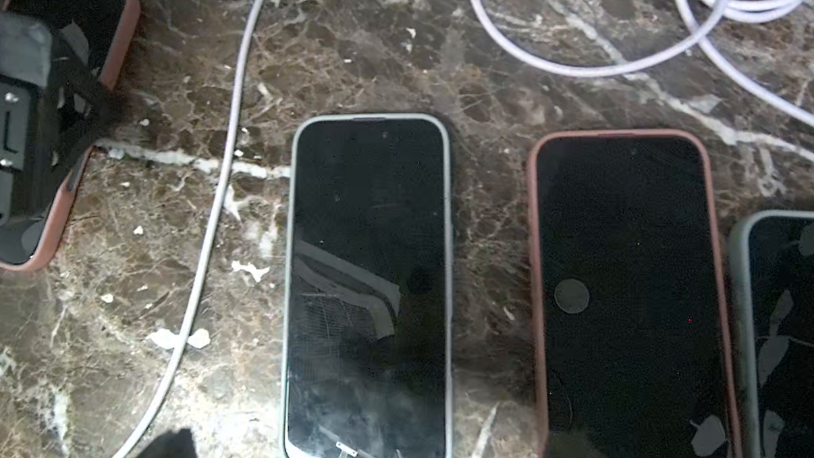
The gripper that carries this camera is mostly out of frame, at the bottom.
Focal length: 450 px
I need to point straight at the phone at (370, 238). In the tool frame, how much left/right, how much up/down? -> right by 3 millimeters / down by 23 millimeters
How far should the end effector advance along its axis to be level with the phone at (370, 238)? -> about 114 millimeters
